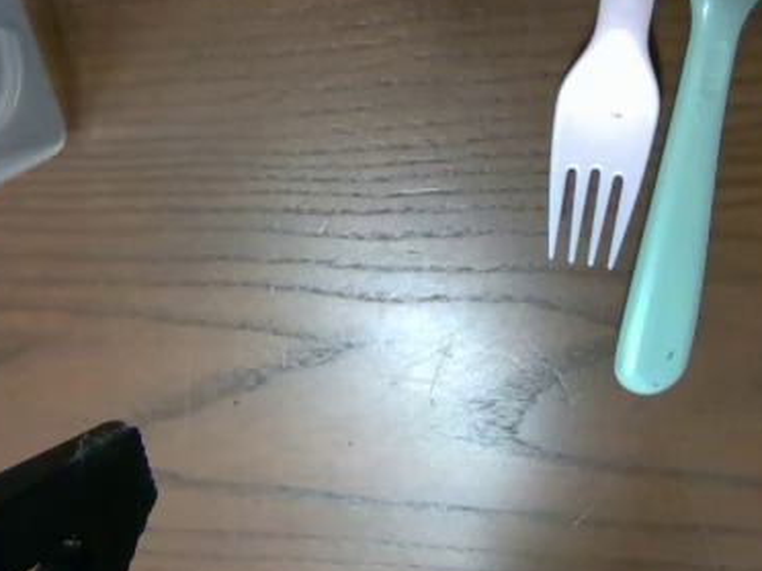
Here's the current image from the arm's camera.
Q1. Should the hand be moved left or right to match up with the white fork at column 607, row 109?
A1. Confirmed: right.

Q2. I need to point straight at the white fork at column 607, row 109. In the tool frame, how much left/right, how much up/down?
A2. The gripper should go 3.7 centimeters right and 3.3 centimeters up.

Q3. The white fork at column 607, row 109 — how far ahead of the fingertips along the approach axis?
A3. About 9.2 centimeters, forward only.

